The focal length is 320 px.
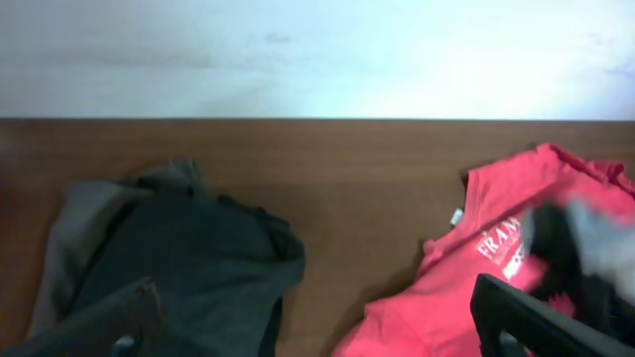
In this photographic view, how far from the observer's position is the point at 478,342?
44.1 centimetres

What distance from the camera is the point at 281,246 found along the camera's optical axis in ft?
1.30

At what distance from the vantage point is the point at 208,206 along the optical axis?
0.37m

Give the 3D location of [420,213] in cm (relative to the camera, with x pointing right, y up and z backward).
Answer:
(17.1, -5.9, -54.7)

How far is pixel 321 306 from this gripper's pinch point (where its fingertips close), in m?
0.38

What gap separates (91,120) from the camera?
0.57m

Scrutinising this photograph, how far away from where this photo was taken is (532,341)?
0.232 ft

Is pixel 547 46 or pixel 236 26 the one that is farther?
pixel 547 46

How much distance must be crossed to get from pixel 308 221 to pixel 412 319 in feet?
0.68

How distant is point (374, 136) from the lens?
63.1cm

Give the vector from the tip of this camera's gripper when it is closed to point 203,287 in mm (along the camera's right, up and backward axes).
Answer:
(-117, -77, -234)

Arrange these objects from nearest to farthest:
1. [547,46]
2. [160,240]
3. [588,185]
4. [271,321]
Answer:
1. [160,240]
2. [271,321]
3. [547,46]
4. [588,185]

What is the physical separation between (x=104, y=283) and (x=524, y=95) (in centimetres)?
75.7

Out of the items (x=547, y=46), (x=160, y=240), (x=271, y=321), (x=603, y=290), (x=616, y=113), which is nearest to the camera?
(x=603, y=290)

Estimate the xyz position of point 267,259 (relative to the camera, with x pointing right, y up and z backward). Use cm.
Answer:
(-5.9, -9.1, -36.5)

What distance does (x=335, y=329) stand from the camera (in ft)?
1.42

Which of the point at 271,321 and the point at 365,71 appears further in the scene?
the point at 365,71

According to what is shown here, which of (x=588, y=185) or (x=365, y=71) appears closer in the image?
(x=365, y=71)

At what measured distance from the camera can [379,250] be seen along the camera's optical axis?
1.647 feet

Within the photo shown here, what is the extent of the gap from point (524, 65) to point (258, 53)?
1.554 ft

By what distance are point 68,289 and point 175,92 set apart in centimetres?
33.0

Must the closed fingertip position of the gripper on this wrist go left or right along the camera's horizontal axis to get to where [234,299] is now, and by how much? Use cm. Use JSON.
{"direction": "left", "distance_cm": 8.7}

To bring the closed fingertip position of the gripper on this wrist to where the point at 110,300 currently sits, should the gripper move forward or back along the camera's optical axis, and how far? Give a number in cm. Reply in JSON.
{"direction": "back", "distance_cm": 1.9}

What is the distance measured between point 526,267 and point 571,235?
40.2cm

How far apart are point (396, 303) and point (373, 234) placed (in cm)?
11.5

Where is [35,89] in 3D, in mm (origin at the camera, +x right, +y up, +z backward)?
(-459, 144, -515)

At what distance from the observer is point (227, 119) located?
610mm
